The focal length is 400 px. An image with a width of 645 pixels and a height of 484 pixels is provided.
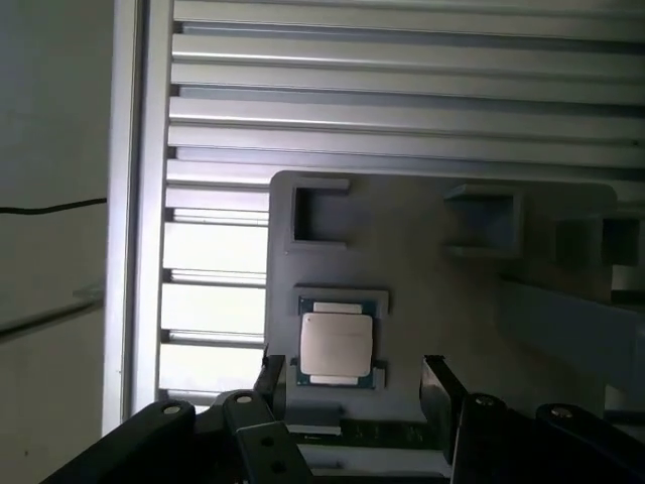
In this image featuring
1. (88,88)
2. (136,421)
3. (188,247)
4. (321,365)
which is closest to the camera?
(136,421)

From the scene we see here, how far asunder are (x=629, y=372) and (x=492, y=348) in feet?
0.403

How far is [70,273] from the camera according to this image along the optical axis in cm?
109.8

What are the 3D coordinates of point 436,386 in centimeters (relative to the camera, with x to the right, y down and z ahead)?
(3.6, 4.5, 12.6)

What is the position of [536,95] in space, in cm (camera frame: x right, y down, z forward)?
(13.5, -9.6, 25.1)

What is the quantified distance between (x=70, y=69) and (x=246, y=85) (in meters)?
1.134

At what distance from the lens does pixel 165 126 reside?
254 mm

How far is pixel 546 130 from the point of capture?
9.89 inches

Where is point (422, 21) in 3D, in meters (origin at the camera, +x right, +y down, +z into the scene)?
(0.063, -0.142, 0.250)

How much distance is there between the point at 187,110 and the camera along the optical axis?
0.253m

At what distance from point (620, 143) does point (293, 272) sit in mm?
224

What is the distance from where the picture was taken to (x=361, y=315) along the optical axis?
235 millimetres

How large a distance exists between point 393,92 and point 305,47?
6.2 cm

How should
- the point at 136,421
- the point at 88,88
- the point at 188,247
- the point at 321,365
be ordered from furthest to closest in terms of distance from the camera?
the point at 88,88 → the point at 188,247 → the point at 321,365 → the point at 136,421

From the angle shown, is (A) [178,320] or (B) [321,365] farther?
(A) [178,320]

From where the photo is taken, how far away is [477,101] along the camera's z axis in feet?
0.825

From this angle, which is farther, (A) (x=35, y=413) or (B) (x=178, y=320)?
(A) (x=35, y=413)

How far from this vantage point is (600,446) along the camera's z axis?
8.6cm

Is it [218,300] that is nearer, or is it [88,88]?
[218,300]

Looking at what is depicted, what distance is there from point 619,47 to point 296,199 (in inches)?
8.90

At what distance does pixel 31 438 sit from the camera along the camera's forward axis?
113.2 centimetres

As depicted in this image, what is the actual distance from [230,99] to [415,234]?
0.477 feet

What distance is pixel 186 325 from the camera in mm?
258
